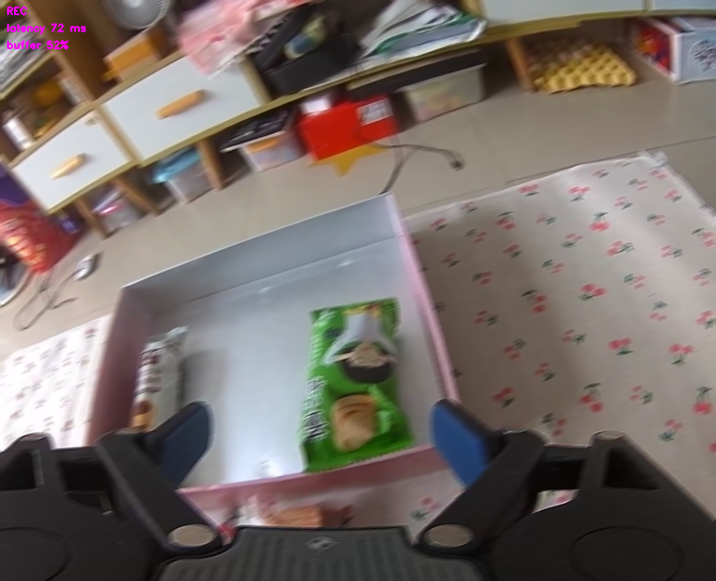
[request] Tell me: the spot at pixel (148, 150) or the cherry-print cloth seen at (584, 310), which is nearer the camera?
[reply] cherry-print cloth seen at (584, 310)
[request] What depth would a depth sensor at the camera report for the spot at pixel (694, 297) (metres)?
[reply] 0.232
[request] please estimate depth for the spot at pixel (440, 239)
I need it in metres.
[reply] 0.341
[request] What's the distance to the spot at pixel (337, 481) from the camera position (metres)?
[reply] 0.220
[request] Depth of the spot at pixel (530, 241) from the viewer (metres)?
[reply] 0.312
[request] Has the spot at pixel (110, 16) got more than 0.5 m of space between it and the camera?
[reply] Yep
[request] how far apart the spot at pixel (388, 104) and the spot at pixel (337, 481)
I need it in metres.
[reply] 0.945
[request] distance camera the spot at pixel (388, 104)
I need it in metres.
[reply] 0.984
